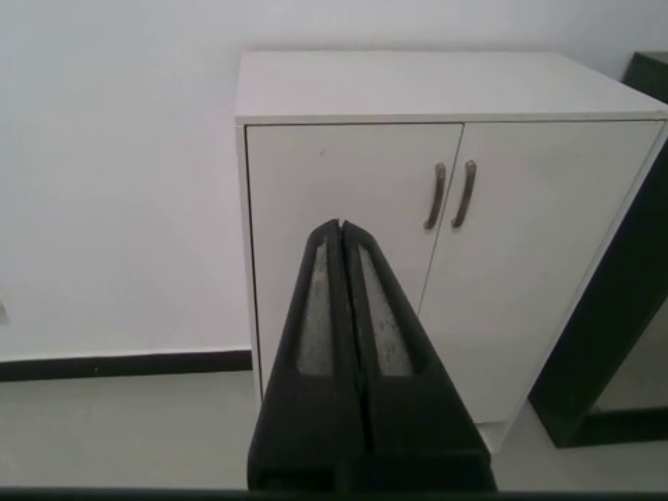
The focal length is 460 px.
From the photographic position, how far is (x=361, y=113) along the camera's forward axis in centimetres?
43.4

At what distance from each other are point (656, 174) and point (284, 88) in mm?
538

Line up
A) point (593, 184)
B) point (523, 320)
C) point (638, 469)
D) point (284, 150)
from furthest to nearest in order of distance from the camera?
1. point (638, 469)
2. point (523, 320)
3. point (593, 184)
4. point (284, 150)

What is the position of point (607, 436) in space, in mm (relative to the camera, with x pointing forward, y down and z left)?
(930, 366, -535)

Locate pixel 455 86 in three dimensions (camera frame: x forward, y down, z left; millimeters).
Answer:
(515, -180, -132)

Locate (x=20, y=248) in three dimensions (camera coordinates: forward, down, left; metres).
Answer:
(0.739, -0.004, 0.536)

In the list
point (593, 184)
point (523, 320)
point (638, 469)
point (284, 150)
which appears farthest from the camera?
point (638, 469)

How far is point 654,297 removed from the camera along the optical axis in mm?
676

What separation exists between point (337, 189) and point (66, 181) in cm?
47.0

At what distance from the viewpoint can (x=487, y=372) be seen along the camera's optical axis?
729 mm

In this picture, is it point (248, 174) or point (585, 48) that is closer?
point (248, 174)

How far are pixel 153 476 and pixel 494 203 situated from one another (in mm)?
752

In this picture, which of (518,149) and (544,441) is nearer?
(518,149)

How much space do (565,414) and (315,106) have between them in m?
0.77

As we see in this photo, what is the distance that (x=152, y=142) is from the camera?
67.1 centimetres

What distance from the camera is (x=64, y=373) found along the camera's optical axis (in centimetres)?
91.8

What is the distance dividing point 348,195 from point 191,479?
0.64 m

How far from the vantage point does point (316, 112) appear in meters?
0.43

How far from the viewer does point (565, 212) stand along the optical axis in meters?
0.55

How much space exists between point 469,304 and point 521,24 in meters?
0.40

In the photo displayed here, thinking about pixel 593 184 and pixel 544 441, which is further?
pixel 544 441

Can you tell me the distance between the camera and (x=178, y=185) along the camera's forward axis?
2.351 ft

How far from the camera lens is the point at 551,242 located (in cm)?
57.9
